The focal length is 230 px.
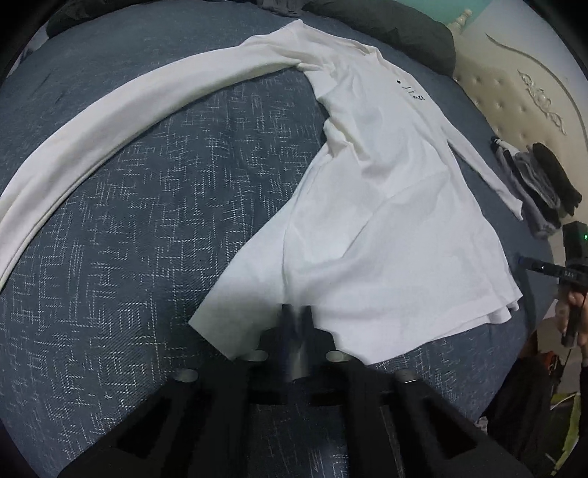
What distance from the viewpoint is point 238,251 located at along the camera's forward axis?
13.5 centimetres

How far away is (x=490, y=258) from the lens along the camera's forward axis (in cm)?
24.4

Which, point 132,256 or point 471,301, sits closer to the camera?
point 132,256

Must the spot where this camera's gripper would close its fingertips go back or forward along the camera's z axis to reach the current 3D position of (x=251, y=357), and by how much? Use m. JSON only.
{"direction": "back", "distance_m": 0.053}

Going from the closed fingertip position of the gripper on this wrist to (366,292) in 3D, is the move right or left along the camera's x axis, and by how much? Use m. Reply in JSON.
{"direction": "right", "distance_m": 0.051}

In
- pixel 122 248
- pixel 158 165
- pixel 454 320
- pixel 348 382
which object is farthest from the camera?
pixel 454 320

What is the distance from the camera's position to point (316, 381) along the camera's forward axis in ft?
0.229

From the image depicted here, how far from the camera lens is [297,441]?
104 millimetres

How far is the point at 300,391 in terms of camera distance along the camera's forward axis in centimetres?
11.9

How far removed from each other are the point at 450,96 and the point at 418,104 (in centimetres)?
54.5

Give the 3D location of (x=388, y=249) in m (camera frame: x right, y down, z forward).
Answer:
(0.076, -0.001, 0.173)

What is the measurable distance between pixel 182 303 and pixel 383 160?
223 mm

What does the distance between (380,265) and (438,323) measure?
0.277 ft

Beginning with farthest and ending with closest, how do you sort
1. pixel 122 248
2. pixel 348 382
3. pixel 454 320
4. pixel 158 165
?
pixel 454 320
pixel 158 165
pixel 122 248
pixel 348 382

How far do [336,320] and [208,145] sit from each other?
0.512ft

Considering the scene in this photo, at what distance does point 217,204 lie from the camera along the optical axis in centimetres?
13.9

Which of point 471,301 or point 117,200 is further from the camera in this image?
point 471,301

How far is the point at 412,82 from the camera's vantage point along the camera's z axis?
38.4cm

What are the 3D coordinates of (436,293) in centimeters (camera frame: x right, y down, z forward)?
(13.1, 3.9, 17.8)

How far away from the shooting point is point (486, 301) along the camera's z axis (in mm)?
207

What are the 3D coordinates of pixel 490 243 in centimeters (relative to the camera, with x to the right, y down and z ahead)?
(30.8, -1.2, 25.9)

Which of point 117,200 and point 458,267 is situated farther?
point 458,267

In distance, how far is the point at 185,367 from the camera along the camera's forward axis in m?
0.102

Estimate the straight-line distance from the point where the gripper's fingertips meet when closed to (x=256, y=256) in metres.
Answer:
0.040

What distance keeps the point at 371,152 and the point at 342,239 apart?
11.2cm

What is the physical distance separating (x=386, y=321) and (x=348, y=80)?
0.329 metres

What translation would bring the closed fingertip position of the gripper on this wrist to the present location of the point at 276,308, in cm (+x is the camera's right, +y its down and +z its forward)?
(-1.0, -0.1, 0.0)
